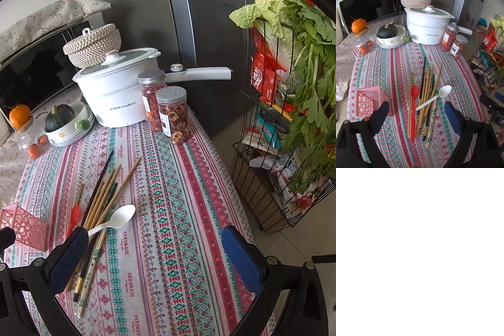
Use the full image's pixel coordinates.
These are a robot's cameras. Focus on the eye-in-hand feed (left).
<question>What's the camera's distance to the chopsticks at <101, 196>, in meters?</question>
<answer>About 0.288m</answer>
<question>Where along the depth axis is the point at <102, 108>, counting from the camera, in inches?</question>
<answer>About 13.9in</answer>
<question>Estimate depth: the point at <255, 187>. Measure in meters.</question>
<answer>About 0.425m</answer>
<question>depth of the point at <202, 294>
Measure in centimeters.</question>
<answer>About 16.4cm</answer>
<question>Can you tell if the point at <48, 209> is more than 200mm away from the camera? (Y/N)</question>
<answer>Y</answer>
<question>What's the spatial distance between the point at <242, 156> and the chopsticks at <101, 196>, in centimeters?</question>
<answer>About 39.8cm</answer>
